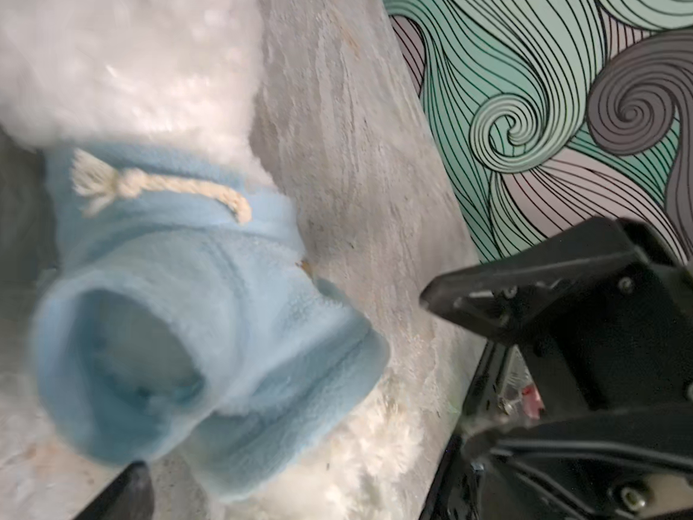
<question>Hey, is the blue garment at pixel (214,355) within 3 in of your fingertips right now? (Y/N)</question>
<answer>Y</answer>
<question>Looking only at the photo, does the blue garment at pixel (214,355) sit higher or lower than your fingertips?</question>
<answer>higher</answer>
